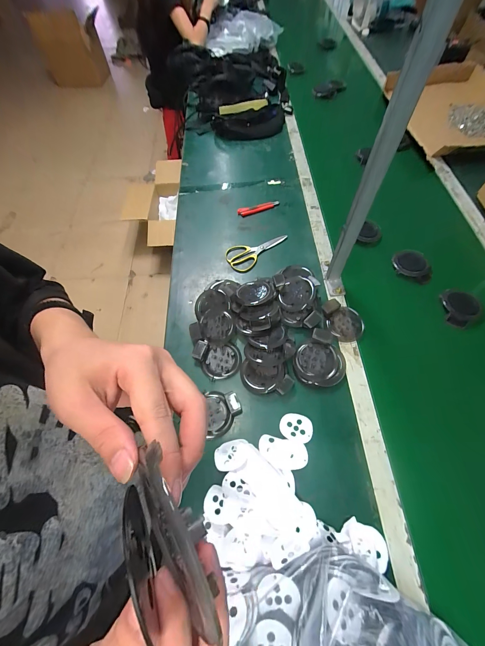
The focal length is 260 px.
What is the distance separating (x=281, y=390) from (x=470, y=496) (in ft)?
1.923

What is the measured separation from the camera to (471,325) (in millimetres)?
608

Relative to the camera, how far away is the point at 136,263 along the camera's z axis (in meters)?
1.698

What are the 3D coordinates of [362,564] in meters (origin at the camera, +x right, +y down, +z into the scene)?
(0.172, 0.346, 0.379)

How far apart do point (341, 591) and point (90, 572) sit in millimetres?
344

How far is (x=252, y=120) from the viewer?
3.429ft

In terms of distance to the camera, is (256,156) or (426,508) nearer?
(426,508)

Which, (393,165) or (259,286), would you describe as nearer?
(259,286)

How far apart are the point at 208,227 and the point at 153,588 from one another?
2.619ft

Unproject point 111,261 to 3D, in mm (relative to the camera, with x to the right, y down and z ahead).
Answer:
(-874, -410, 1765)

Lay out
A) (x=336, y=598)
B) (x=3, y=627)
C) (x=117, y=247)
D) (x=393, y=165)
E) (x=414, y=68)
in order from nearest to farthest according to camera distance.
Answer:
(x=3, y=627), (x=414, y=68), (x=336, y=598), (x=393, y=165), (x=117, y=247)

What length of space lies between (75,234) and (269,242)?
180.3cm

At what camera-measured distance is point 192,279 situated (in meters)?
0.702

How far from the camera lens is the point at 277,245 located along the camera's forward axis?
2.450 ft

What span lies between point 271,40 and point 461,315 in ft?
5.755

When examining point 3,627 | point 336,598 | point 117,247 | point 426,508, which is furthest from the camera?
point 117,247

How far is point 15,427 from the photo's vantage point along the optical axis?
0.648ft

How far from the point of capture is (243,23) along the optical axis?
116.8 cm

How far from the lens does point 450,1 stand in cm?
27.7

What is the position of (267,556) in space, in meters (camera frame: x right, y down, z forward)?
(0.039, 0.365, 0.413)

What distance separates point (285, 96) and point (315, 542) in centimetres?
162.1

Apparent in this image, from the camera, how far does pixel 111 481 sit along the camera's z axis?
0.254 m

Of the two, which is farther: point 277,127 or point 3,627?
point 277,127
